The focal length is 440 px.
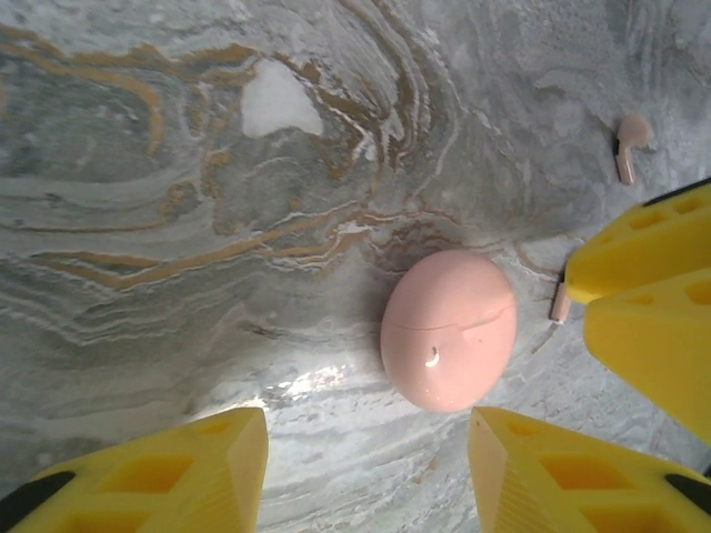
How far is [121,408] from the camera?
3.58 inches

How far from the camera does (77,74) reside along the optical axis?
8.0 cm

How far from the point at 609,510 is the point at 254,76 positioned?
0.343 feet

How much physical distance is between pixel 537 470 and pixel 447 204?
3.68 inches

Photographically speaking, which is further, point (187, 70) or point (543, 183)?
point (543, 183)

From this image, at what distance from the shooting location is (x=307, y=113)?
4.30 inches

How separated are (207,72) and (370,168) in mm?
48

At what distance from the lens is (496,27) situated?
0.15m

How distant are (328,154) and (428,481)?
0.12 m

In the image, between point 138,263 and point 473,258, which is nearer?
point 138,263

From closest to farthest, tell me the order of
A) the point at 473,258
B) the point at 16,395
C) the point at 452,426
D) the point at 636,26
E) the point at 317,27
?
the point at 16,395 → the point at 317,27 → the point at 473,258 → the point at 452,426 → the point at 636,26

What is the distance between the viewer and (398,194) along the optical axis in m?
0.13

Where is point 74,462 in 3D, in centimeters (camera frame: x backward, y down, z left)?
(-6.7, 3.0, 4.4)

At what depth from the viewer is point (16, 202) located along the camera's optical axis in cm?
7.7

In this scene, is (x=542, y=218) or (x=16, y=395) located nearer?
(x=16, y=395)

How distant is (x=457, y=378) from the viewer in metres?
0.12

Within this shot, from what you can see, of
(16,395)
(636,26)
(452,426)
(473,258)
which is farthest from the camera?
(636,26)

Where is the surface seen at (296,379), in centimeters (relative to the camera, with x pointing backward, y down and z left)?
(-11.6, 3.0, 1.7)

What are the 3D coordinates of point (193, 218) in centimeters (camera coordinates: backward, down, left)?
(-9.6, -1.1, 3.7)

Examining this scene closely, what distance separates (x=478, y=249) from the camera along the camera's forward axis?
15.5 centimetres

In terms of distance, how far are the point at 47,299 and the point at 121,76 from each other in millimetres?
45

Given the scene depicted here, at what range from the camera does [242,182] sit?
0.10 meters

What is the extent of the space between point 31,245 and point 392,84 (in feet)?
0.31
